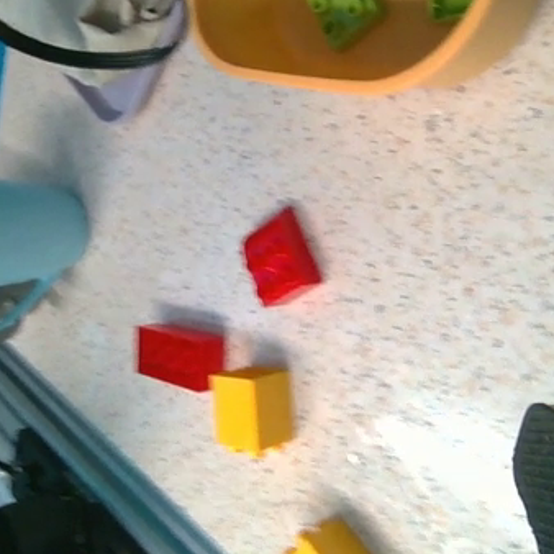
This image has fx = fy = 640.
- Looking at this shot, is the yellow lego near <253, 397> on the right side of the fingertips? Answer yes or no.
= yes
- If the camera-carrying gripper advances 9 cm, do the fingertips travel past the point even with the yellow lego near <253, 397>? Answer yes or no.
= no
